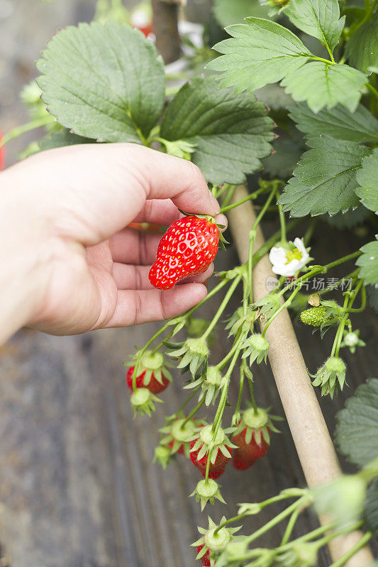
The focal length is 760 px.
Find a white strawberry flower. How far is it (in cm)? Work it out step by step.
Position in the image: (288, 258)
Opposite edges: (271, 268), (306, 249)
Size in pixels = sqrt((306 - 271)^2 + (268 - 249)^2) = 40 px
Real size ≈ 2.1 cm
Depth = focal length * real size / size in pixels = 760 * 2.1 / 40 = 39.9 cm
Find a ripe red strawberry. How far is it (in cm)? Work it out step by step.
Position in the image: (184, 251)
Opposite edges: (153, 285), (213, 220)
Size in pixels = sqrt((213 - 153)^2 + (285 - 220)^2) = 88 px
Real size ≈ 4.5 cm
Depth = focal length * real size / size in pixels = 760 * 4.5 / 88 = 38.9 cm
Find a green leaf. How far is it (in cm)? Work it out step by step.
Position in the image: (103, 81)
Opposite edges: (48, 46), (157, 117)
Size in pixels = sqrt((157 - 48)^2 + (117 - 46)^2) = 130 px
Real size ≈ 7.3 cm
Depth = focal length * real size / size in pixels = 760 * 7.3 / 130 = 42.7 cm
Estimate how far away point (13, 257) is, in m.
0.36
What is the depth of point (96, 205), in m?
0.37
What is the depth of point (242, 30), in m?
0.37
